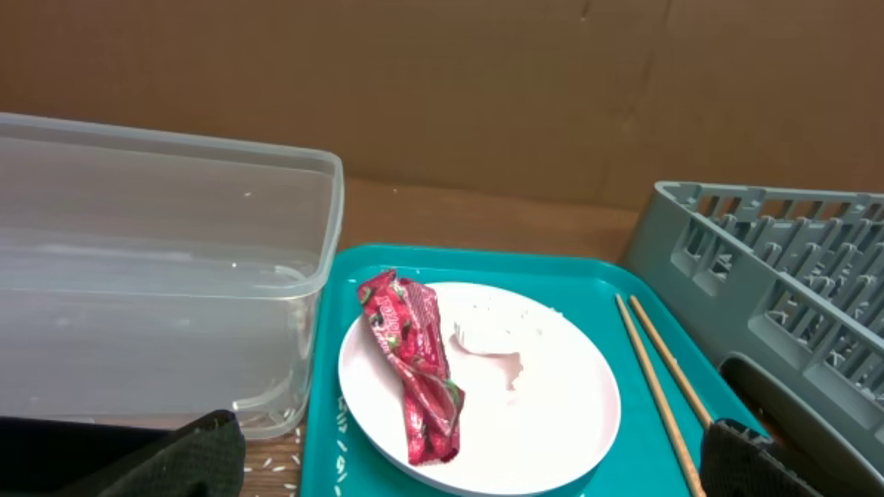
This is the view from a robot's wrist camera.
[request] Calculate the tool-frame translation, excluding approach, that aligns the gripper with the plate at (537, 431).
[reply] right by 4.0 cm / down by 15.4 cm
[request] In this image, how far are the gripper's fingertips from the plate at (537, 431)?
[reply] 22.4 cm
